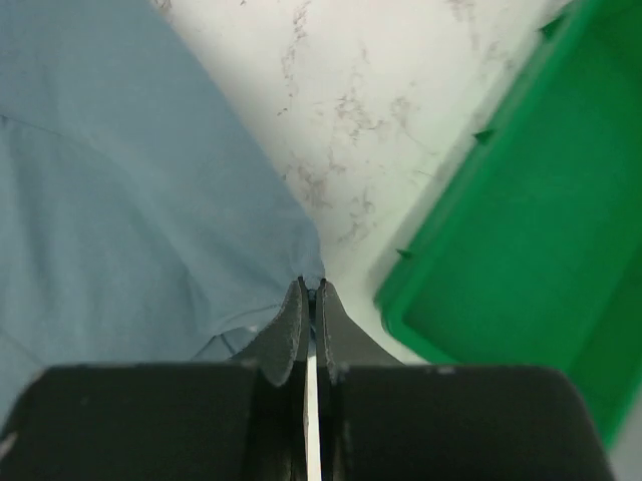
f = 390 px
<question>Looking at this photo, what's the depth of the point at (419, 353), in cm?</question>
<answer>27.7 centimeters</answer>
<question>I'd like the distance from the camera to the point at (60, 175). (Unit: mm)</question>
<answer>257 millimeters</answer>
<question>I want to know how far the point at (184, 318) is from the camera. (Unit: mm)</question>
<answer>271 millimeters</answer>
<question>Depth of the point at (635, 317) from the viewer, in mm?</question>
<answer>368 millimeters</answer>
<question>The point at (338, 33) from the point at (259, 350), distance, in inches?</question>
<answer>11.7 inches</answer>
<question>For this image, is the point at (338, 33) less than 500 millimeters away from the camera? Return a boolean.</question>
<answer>true</answer>
